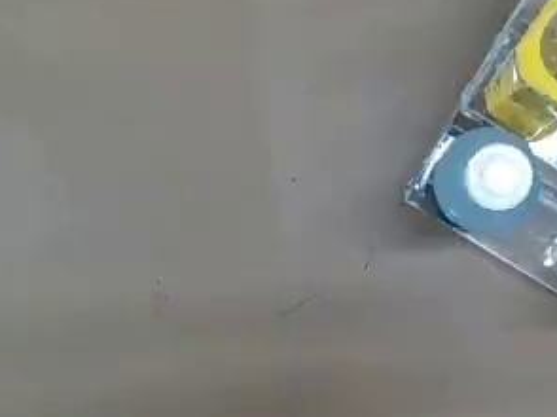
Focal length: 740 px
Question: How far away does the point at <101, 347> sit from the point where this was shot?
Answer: Around 69.0 centimeters.

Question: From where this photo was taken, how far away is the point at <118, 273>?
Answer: The camera is 68.8 centimeters from the point at <118, 273>.

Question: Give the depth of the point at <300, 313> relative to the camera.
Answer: The point at <300, 313> sits about 66.2 centimeters away.

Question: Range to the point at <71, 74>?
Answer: Somewhere near 69.6 centimeters.

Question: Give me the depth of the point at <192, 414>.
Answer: About 67.6 centimeters.

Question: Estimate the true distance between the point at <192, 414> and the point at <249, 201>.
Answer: 20.1 centimeters or so.

